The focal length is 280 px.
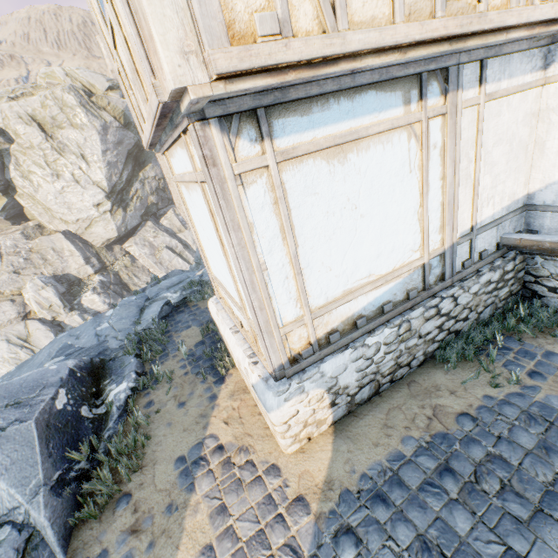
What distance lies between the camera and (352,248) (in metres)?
3.35

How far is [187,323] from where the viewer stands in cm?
731

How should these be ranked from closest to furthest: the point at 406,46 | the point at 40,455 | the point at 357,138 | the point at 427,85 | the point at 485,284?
the point at 406,46 < the point at 357,138 < the point at 427,85 < the point at 40,455 < the point at 485,284

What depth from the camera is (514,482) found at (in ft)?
9.29

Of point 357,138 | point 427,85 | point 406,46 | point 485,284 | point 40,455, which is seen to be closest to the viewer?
point 406,46

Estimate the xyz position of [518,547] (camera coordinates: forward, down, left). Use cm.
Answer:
(243, 234, -209)

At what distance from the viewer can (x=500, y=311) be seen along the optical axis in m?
4.78

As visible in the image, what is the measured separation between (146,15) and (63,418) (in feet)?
17.0

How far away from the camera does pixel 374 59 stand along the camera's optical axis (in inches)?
85.9

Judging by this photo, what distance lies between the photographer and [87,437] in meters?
4.21

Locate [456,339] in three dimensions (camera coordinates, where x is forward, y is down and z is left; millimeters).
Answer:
(4602, 999, -2926)

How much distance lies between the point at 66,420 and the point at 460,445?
5.48m

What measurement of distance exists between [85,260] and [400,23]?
31.4 m

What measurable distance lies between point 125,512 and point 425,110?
19.7 feet

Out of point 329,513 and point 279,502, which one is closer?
point 329,513

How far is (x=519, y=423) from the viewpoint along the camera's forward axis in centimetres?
331

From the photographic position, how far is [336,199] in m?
3.04

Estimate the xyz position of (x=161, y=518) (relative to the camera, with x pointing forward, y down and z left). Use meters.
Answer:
(3.32, 2.84, 1.39)

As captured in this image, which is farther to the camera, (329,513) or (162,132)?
(162,132)

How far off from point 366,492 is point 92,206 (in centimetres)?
3207

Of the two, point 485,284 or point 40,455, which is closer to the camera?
point 40,455

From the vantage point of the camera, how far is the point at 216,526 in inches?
122

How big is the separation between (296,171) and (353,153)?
0.71 metres
